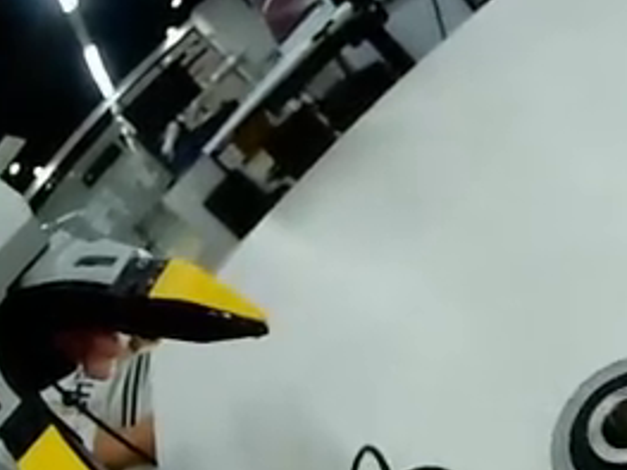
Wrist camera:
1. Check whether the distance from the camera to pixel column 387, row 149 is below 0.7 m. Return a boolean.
true
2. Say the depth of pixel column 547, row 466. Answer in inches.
roughly 4.7 in
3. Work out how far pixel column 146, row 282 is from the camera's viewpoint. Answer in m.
roughly 0.187 m
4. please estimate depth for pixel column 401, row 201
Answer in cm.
roughly 32.5 cm
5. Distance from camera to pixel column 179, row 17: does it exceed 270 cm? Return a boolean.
true
